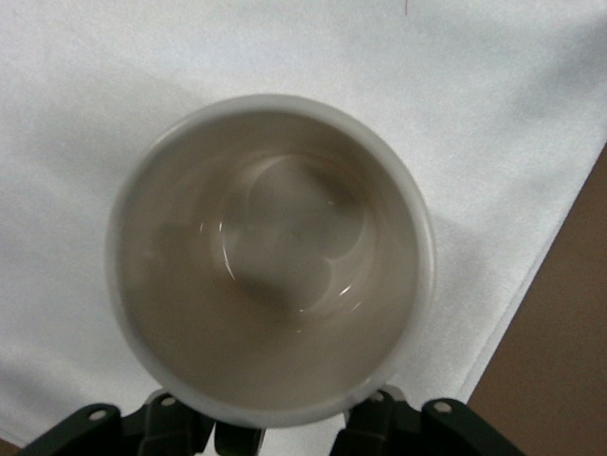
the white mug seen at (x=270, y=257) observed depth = 17 cm
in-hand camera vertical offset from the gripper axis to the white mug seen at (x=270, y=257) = up by 5 cm
